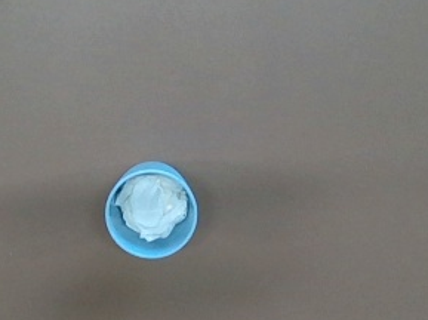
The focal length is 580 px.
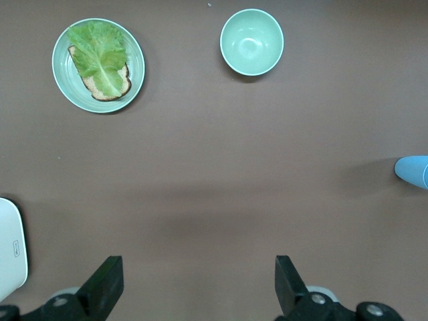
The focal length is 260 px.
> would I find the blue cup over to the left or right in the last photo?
Right.
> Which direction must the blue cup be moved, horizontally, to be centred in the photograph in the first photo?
Right.
